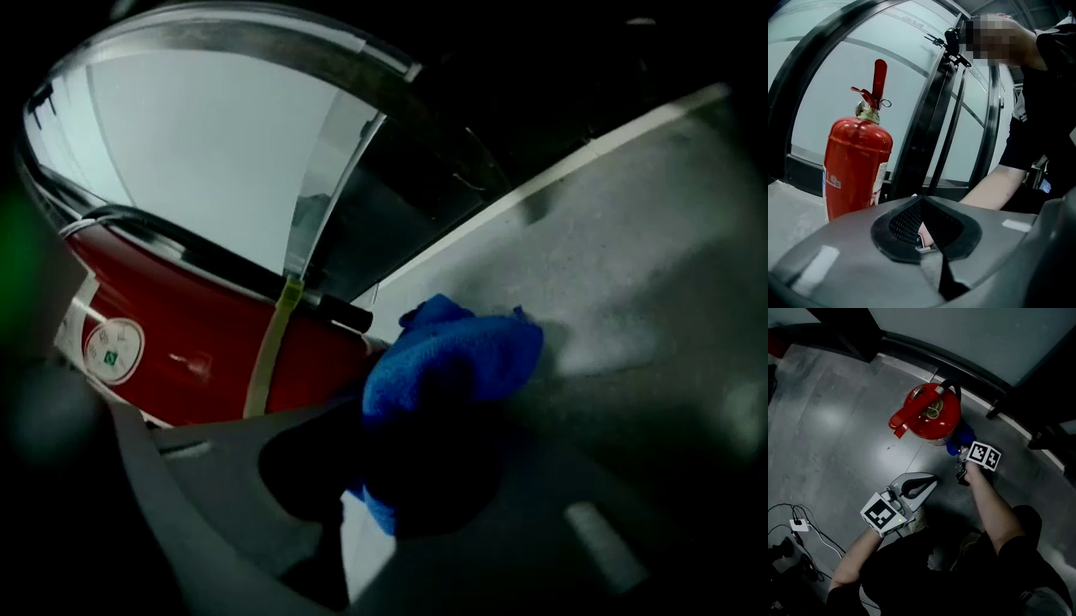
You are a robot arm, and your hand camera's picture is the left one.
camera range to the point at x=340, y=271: 16.0 in
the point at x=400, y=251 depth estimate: 12.2 in
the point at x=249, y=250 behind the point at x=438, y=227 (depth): 6.4 in
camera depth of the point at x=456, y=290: 8.0 in
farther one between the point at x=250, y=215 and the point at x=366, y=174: the point at x=250, y=215
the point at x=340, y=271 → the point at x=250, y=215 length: 9.0 in
